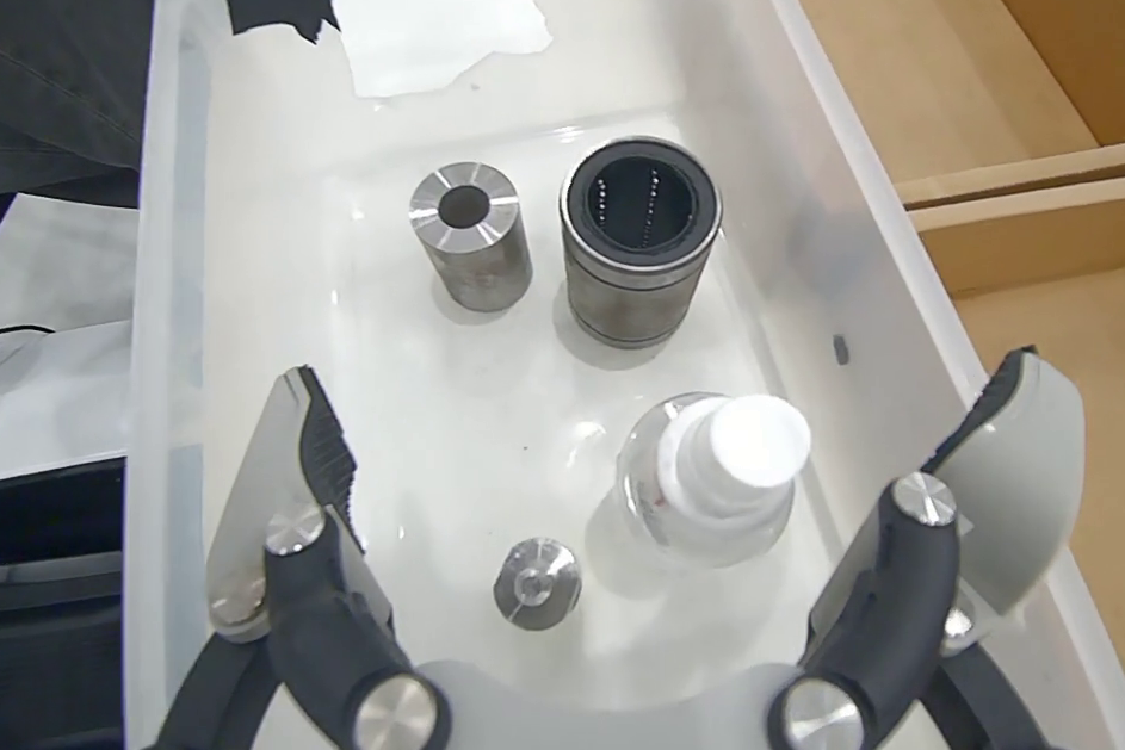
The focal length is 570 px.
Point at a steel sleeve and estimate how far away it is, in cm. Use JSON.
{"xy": [473, 243], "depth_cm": 19.5}
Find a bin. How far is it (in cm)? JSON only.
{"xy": [154, 224], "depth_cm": 14.2}
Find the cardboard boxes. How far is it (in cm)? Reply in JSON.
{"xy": [928, 23], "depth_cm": 31.2}
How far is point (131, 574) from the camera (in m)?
0.11
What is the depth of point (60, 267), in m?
0.85
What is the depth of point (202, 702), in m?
0.07
